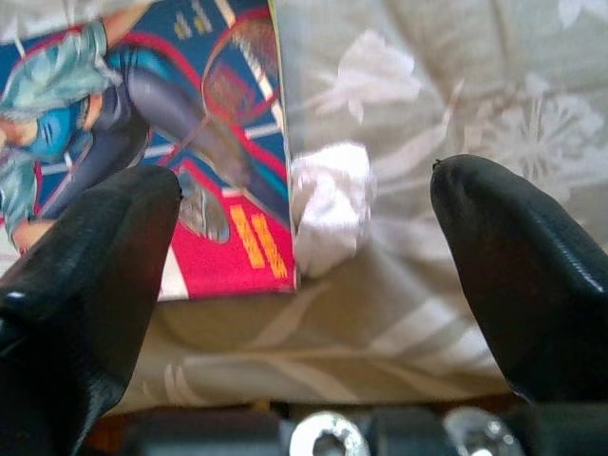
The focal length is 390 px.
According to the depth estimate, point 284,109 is 16.6 centimeters from the camera.
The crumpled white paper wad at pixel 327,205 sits 15.7 centimeters from the camera.
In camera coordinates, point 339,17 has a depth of 17.3 centimeters.
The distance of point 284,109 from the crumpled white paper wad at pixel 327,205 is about 4.7 centimeters.
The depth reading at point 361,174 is 16.1 centimeters.
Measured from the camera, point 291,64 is 17.1 centimeters away.
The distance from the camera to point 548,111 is 15.5 centimeters.
